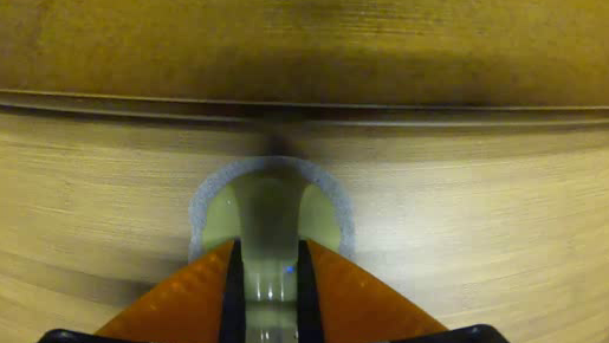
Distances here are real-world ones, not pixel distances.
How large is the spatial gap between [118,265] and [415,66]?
0.182m

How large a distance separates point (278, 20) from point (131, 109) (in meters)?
0.040

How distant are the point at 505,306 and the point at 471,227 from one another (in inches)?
2.40

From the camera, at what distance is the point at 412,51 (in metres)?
0.077

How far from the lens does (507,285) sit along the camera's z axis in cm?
18.7

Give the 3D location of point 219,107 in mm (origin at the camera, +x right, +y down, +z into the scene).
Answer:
(-17, -15, 76)

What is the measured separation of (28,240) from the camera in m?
0.182

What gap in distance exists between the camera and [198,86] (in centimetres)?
7.5

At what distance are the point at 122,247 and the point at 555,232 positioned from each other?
240mm

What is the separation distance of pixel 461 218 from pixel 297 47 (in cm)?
15.4

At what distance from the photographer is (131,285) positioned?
182mm

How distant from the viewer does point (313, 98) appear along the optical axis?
0.075 metres

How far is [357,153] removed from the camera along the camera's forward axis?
0.639 feet

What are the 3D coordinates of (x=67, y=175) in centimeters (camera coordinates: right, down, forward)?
(-13.2, 0.9, 19.2)

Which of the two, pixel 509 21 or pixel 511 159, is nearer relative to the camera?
pixel 509 21

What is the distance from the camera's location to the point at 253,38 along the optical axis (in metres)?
0.077

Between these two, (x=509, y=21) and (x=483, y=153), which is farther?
(x=483, y=153)

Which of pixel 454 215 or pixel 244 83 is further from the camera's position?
pixel 454 215

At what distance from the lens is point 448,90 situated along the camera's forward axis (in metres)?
0.075

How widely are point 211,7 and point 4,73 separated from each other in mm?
58

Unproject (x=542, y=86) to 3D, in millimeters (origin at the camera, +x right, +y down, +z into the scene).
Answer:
(55, -19, 75)
